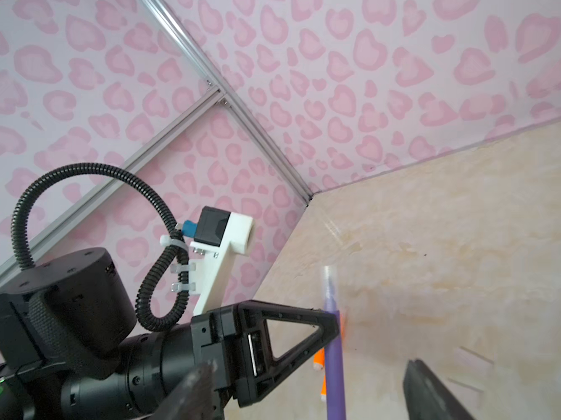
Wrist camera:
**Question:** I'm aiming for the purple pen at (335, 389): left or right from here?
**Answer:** right

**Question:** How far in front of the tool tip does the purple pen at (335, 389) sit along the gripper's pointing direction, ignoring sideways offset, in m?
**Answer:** 0.080 m

